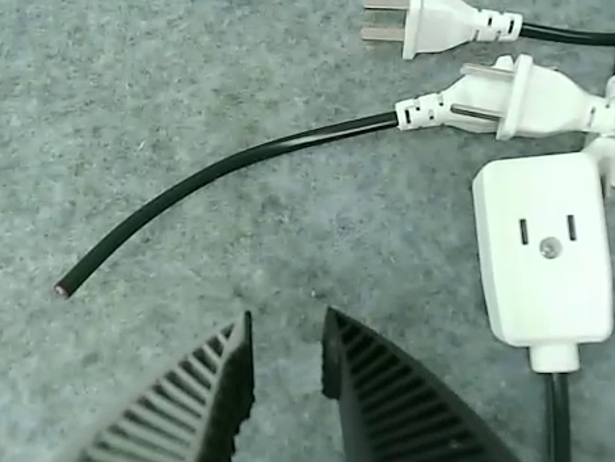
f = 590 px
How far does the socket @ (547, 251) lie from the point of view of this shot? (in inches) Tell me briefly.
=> The camera is separated from the socket @ (547, 251) by 6.1 in.
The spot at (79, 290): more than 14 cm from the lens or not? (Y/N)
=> Y
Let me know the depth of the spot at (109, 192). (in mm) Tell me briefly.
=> The depth of the spot at (109, 192) is 206 mm.
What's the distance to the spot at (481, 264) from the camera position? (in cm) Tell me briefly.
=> In camera coordinates, the spot at (481, 264) has a depth of 16.2 cm.
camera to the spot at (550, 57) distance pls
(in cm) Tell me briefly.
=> The range from the camera to the spot at (550, 57) is 20.4 cm.
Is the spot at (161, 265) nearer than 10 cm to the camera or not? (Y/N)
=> N
